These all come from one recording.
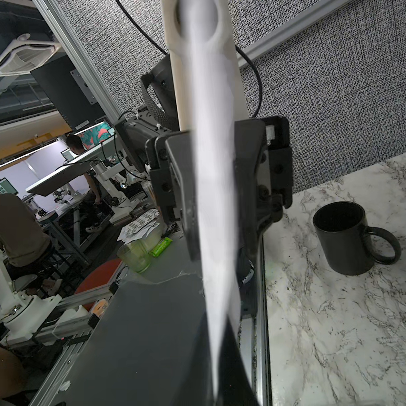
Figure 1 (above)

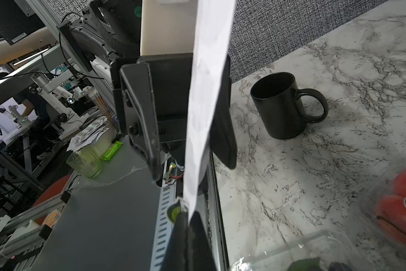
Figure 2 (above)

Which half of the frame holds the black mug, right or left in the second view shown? right
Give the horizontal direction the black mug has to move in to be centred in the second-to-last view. left
